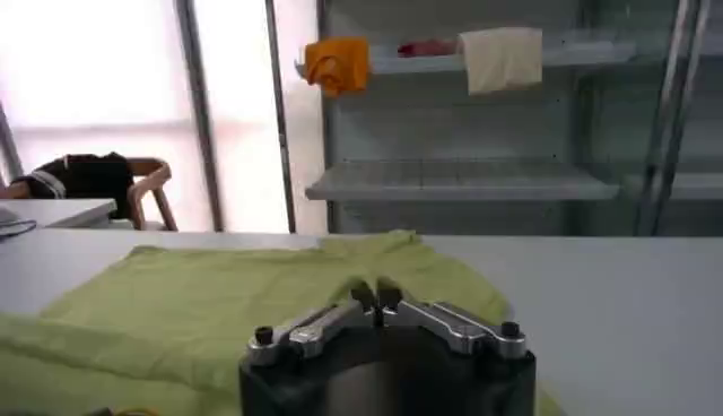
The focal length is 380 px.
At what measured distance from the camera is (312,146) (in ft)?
5.62

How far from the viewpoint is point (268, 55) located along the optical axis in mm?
1658

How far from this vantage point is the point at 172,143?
1.91 meters

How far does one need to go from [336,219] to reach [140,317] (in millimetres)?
1176

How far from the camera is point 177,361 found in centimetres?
32.2

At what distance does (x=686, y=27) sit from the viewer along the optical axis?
80.0cm

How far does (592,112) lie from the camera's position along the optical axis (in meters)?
1.28

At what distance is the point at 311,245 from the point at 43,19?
2195mm

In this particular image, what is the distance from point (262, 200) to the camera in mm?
1893

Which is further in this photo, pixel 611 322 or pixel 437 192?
pixel 437 192

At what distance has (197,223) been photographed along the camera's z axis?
2.03 m

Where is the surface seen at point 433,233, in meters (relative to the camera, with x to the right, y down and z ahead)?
(0.274, 0.074, 1.524)

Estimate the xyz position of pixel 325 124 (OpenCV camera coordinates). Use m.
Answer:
(-0.156, -0.352, 1.466)

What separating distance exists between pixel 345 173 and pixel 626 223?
34.25 inches

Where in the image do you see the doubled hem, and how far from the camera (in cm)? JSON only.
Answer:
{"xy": [68, 339], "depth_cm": 35.2}

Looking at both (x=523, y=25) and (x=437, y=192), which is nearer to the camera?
(x=437, y=192)

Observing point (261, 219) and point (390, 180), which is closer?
point (390, 180)

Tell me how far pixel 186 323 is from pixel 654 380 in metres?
0.42
